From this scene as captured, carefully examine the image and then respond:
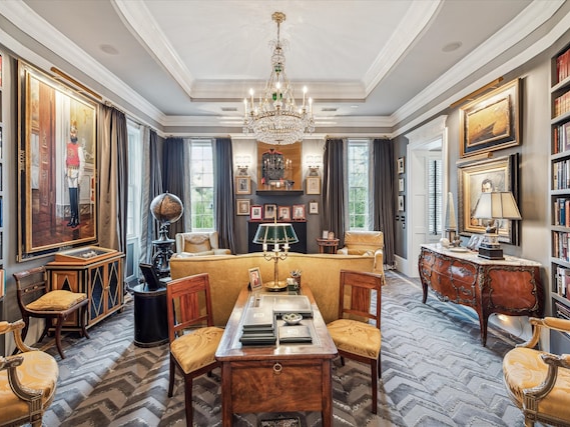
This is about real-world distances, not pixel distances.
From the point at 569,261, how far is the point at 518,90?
1954 millimetres

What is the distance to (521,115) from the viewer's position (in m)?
3.14

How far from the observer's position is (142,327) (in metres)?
2.93

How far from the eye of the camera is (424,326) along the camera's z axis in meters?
3.48

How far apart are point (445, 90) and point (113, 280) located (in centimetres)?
584

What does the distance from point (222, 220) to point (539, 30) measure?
5.66 meters

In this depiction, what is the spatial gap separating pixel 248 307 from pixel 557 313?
117 inches

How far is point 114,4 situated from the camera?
263 centimetres

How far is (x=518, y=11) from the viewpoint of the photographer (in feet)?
9.41

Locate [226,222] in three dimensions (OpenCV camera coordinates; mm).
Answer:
(-1356, 208, 6127)

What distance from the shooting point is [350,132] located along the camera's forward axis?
6378 millimetres

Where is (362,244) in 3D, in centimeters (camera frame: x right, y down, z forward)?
(163, 66, 568)

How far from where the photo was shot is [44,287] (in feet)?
9.71

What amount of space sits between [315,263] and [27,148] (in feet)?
10.9

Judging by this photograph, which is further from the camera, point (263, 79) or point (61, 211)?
point (263, 79)

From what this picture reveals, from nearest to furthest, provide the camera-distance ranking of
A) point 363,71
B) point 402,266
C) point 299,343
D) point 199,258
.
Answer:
1. point 299,343
2. point 199,258
3. point 363,71
4. point 402,266

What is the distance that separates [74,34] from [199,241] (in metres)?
3.76

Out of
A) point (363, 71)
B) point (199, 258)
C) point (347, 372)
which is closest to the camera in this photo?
point (347, 372)

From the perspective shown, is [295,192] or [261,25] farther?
[295,192]

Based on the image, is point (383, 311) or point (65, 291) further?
point (383, 311)

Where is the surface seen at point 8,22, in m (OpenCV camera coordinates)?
(-2.73, -1.89, 2.55)

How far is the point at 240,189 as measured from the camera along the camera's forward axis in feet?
20.8

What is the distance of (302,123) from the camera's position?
3452 millimetres
